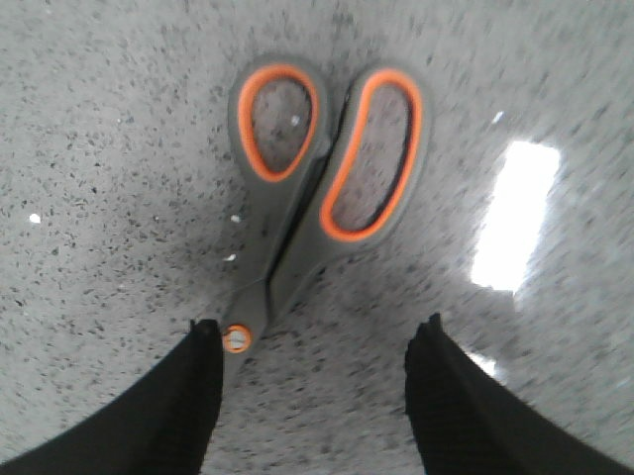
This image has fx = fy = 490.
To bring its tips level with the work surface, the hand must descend 7.3 cm.
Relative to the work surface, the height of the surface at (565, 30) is 0.0 cm.
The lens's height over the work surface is 18.7 cm.
